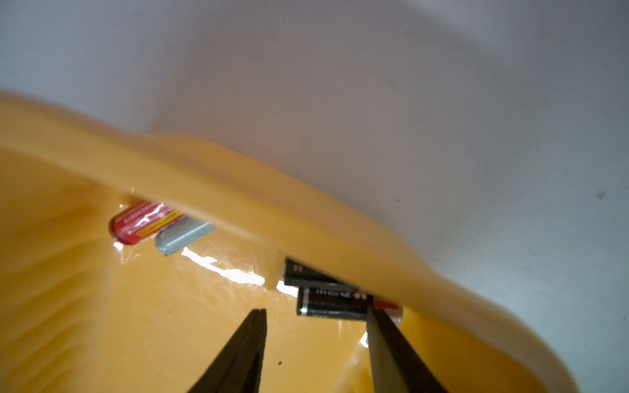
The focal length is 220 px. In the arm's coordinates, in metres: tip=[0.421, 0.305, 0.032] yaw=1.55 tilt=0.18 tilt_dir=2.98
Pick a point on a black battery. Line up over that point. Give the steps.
Black battery: at (332, 303)
Spot straight below the gripper: (315, 320)
Error right in the picture: about 0.007 m
Error up in the picture: about 0.008 m
Picture right, in the arm's axes = (cos(yaw), sin(yaw)) = (cos(1.55), sin(1.55)) = (0.021, 1.000)
Picture up, in the arm's axes = (-sin(yaw), cos(yaw)) = (-1.000, 0.021)
Move = error right * picture right + error up * picture up = 0.007 * (0.021, 1.000) + 0.008 * (-1.000, 0.021) = (-0.008, 0.007) m
Goal = tip + move = (0.421, 0.305) + (-0.008, 0.007) = (0.413, 0.312) m
Distance to move = sqrt((-0.008)^2 + 0.007^2) = 0.011 m
Lined up already (within 0.02 m)? 0.011 < 0.02, so yes
